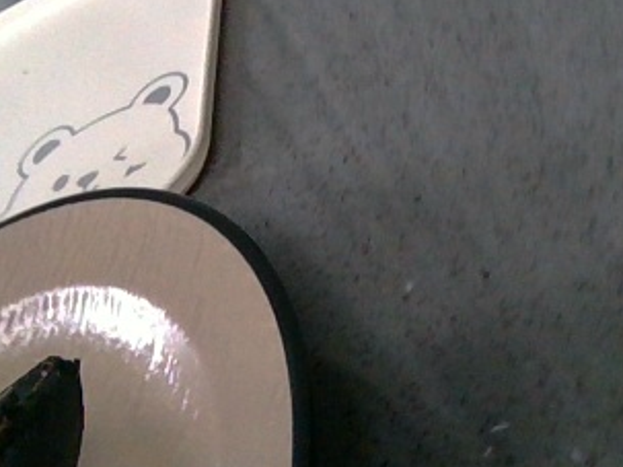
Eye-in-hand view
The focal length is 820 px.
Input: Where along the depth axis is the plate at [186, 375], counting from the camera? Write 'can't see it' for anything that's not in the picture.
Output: Estimated at 9 in.
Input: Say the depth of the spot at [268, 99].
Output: 15 in or so.
